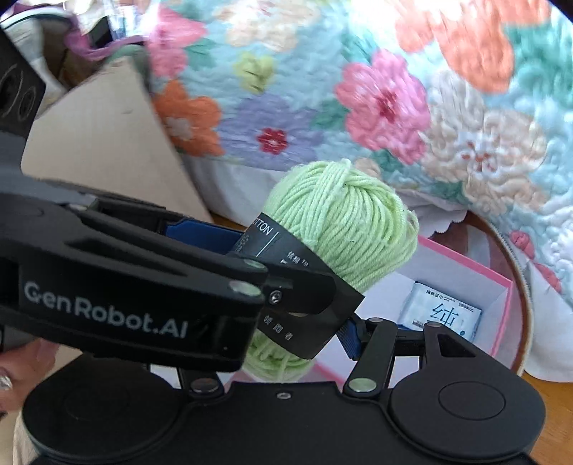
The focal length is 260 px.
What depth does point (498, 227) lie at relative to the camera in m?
0.25

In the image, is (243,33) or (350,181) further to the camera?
(243,33)

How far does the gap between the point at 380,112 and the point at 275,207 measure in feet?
0.85

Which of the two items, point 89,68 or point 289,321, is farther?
point 89,68

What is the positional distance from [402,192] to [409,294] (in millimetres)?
151

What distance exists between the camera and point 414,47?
174mm

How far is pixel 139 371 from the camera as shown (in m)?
0.06

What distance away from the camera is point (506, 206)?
0.669 feet

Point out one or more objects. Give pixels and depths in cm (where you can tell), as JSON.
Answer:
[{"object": "wooden floor", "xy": [548, 386]}, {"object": "beige cardboard panel", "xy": [104, 143], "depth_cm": 26.5}, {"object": "box", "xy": [501, 311], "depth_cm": 22.9}]

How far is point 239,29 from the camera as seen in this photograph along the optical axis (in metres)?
0.27

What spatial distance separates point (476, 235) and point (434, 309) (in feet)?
0.43

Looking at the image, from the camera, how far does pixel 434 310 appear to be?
0.33m

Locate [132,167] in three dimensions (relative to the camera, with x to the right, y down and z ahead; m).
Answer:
(-0.208, -0.109, 0.313)

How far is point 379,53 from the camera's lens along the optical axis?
0.23 m

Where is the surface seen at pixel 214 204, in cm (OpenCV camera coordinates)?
(-14.1, -8.5, 52.2)

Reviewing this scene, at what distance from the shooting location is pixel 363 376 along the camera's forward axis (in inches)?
2.34

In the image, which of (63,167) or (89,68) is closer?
(63,167)

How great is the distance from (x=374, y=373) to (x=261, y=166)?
39.5 cm
